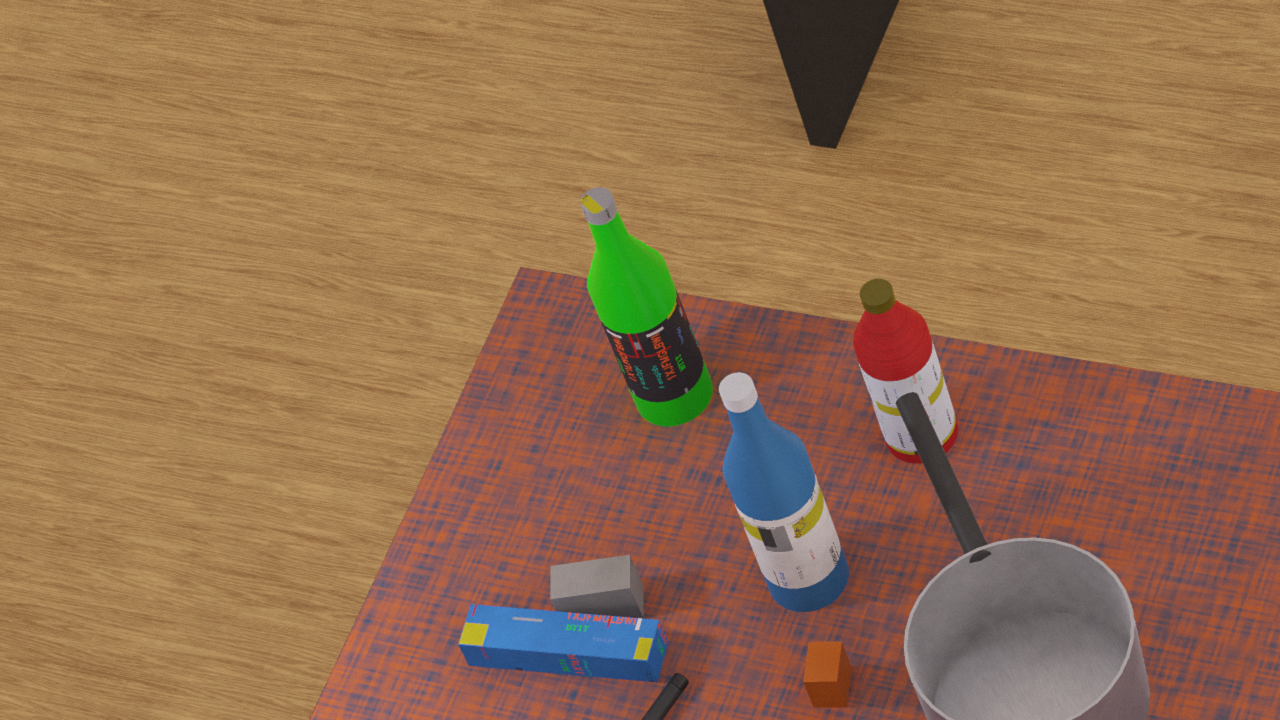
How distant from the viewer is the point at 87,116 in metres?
5.531

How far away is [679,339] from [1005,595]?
40.3 cm

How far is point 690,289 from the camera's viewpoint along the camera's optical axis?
509.8 cm

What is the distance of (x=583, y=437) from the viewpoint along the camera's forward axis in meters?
3.861

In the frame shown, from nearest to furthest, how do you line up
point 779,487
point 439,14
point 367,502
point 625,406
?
1. point 779,487
2. point 625,406
3. point 367,502
4. point 439,14

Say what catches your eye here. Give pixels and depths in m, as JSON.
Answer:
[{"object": "block", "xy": [598, 587], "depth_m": 3.689}]

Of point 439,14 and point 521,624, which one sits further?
point 439,14

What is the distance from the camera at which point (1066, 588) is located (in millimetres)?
3576

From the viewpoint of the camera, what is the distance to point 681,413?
3.829 metres

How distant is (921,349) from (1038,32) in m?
1.652

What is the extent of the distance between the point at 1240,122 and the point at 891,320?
154.9 centimetres

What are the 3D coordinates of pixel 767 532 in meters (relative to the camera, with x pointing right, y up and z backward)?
(0.113, -0.153, -3.581)

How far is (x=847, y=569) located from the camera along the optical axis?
369.0cm

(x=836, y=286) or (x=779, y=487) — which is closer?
(x=779, y=487)

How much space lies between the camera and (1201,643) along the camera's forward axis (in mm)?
3561

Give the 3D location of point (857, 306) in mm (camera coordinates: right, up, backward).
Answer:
(269, 66, -5018)

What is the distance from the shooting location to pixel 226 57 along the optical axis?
5534 millimetres

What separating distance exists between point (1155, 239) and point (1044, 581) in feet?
4.786
